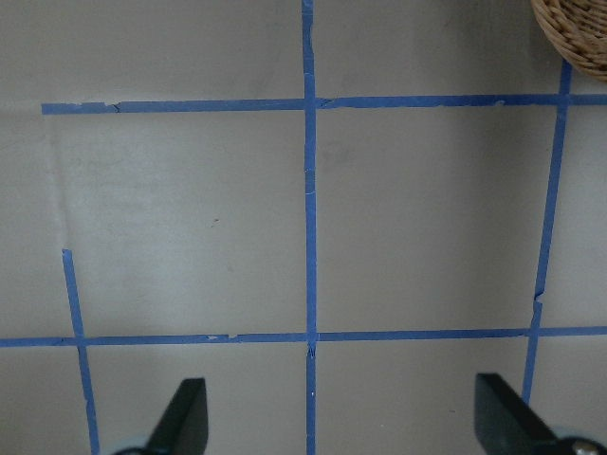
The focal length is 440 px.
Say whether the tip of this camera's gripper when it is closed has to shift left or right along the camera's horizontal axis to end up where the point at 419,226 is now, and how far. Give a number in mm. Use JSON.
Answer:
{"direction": "right", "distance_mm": 101}

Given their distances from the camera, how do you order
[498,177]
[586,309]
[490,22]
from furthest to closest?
1. [586,309]
2. [498,177]
3. [490,22]

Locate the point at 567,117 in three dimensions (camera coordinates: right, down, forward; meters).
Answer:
(0.245, -0.104, 0.411)

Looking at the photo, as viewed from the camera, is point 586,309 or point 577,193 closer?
point 577,193

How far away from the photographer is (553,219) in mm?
436

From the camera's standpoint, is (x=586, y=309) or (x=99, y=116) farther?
(x=586, y=309)

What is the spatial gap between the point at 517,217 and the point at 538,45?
6.28 inches

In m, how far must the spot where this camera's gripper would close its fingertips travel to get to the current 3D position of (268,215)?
0.285

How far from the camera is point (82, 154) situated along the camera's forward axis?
41.7 cm

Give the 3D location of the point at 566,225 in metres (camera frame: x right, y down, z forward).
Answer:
(0.260, -0.002, 0.438)

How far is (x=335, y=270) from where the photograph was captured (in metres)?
0.448

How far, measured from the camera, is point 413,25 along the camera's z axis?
0.390 m

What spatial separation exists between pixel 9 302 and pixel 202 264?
0.679 ft

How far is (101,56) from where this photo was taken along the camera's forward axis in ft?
1.297

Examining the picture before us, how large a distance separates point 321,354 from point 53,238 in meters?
0.297

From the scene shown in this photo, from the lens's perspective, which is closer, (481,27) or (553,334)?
(481,27)

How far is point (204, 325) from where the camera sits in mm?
462

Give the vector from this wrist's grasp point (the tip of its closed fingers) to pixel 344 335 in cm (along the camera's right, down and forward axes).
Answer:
(3.0, 5.6, 30.6)

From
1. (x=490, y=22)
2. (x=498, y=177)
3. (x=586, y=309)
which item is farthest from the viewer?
(x=586, y=309)

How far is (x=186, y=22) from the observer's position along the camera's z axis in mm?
389

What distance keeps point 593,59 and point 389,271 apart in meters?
0.247

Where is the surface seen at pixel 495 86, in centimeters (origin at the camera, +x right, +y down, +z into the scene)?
(17.4, -12.9, 40.4)

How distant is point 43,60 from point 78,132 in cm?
6.8

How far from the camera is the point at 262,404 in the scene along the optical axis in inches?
19.13

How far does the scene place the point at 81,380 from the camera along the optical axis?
477 mm

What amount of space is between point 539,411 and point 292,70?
45.3cm

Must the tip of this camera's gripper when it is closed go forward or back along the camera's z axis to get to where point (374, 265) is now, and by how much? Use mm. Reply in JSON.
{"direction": "forward", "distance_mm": 287}
